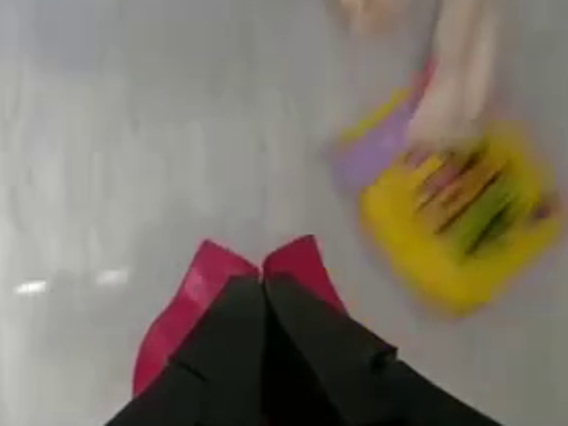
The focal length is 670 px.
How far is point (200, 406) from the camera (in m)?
0.064
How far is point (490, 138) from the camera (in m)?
0.246
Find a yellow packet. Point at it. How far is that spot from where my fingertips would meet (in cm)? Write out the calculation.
Where the fingertips would meet: at (260, 316), depth: about 11.0 cm
Yellow packet: at (462, 206), depth: about 24.0 cm
Ahead = object depth - fingertip depth = 24.0 - 11.0 = 13.0 cm
Right of the fingertips: about 8.5 cm
Down from the fingertips: about -1.7 cm
Distance = sqrt(ahead^2 + right^2 + down^2) = sqrt(13.0^2 + 8.5^2 + (-1.7)^2) = 15.6 cm
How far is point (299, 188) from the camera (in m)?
0.251
